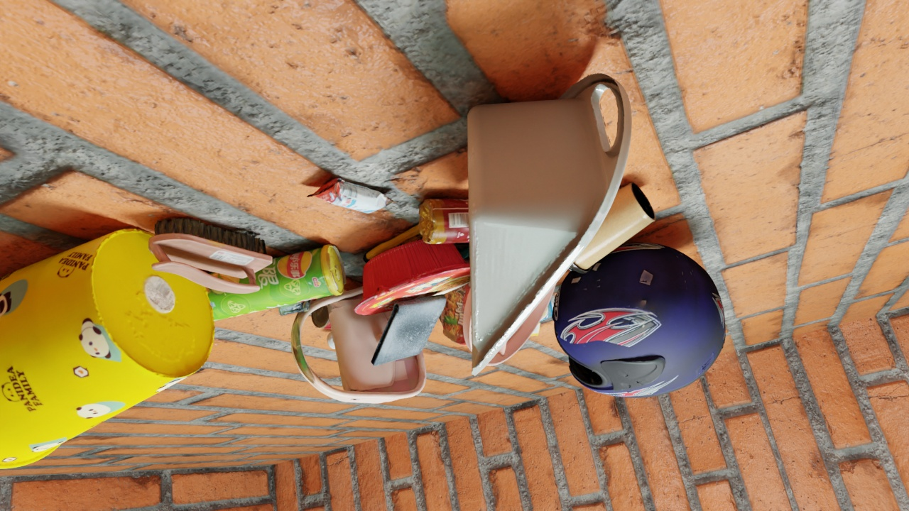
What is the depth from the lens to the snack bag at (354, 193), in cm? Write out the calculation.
Edge pixels: (308, 196), (390, 200)
Real size across the line of sight ≈ 9.5 cm
Apparent size = √((390 − 308)² + (200 − 196)²) = 82 px
Focal length ≈ 650 px
Depth = focal length × real size / apparent size = 650 × 9.5 / 82 = 75.3 cm
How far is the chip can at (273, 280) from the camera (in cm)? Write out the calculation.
Edge pixels: (208, 297), (343, 267)
Real size across the line of sight ≈ 19.1 cm
Apparent size = √((343 − 208)² + (297 − 267)²) = 138 px
Depth = focal length × real size / apparent size = 650 × 19.1 / 138 = 90.0 cm
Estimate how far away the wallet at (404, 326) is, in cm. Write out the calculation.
Edge pixels: (372, 363), (445, 296)
Real size across the line of sight ≈ 14.9 cm
Apparent size = √((445 − 372)² + (363 − 296)²) = 99 px
Depth = focal length × real size / apparent size = 650 × 14.9 / 99 = 97.8 cm
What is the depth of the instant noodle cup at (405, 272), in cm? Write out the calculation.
Edge pixels: (355, 307), (469, 271)
Real size across the line of sight ≈ 17.3 cm
Apparent size = √((469 − 355)² + (307 − 271)²) = 120 px
Depth = focal length × real size / apparent size = 650 × 17.3 / 120 = 93.7 cm
